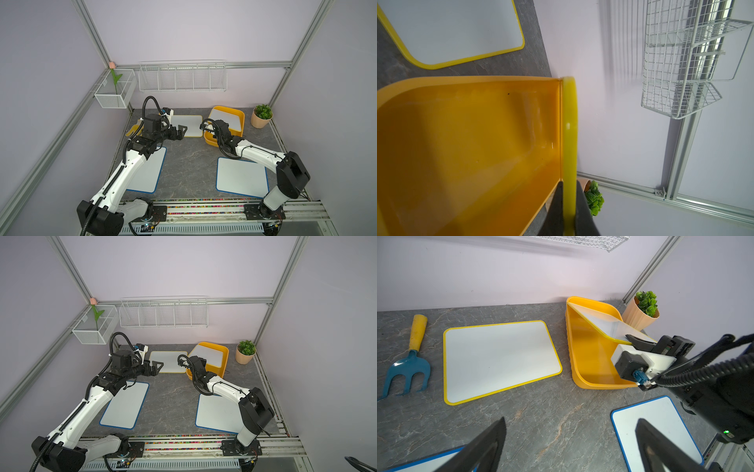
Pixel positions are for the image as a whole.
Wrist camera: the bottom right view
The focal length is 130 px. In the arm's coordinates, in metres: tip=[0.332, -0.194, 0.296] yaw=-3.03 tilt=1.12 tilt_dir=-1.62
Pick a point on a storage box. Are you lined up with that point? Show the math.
Storage box: at (581, 350)
Where the gripper would land if lowered straight down: (529, 446)
Error right in the image: about 0.142 m
Error up in the image: about 0.280 m
Image right, in the arm's axes = (cos(yaw), sin(yaw)) = (cos(-3.03), sin(-3.03)) = (-0.994, -0.111)
Image up, in the arm's axes = (-sin(yaw), cos(yaw)) = (0.111, -0.994)
Move = error right * image right + error up * image up = 0.142 * (-0.994, -0.111) + 0.280 * (0.111, -0.994) = (-0.110, -0.294) m
New position = tip + move = (0.332, -0.194) + (-0.110, -0.294) = (0.222, -0.488) m
Distance to move = sqrt((-0.110)^2 + (-0.294)^2) = 0.314 m
Lined up (within 0.02 m)? 0.314 >= 0.02, so no
